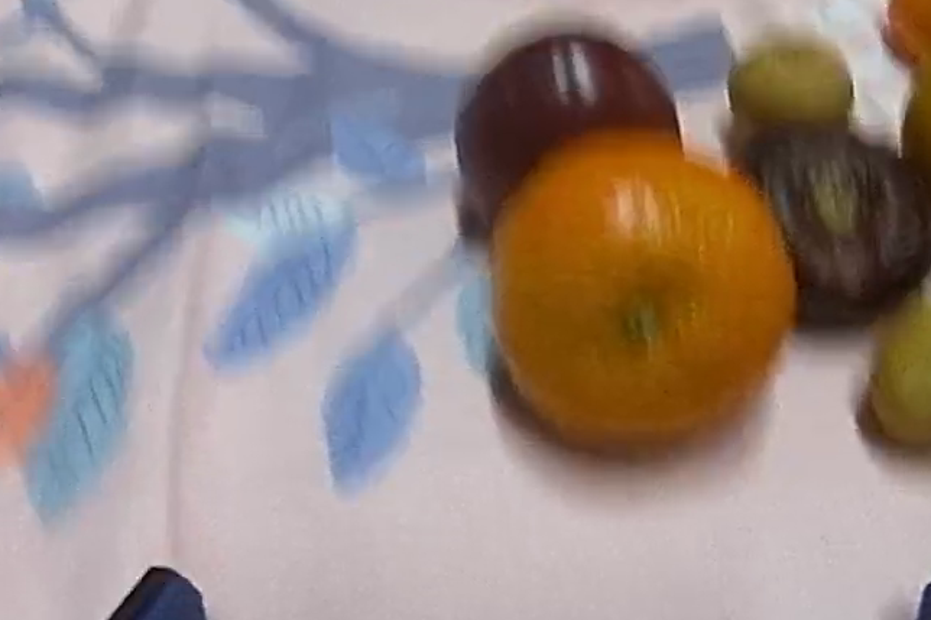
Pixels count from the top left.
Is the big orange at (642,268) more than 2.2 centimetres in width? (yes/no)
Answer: yes
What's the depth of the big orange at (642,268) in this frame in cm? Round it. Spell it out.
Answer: twelve centimetres
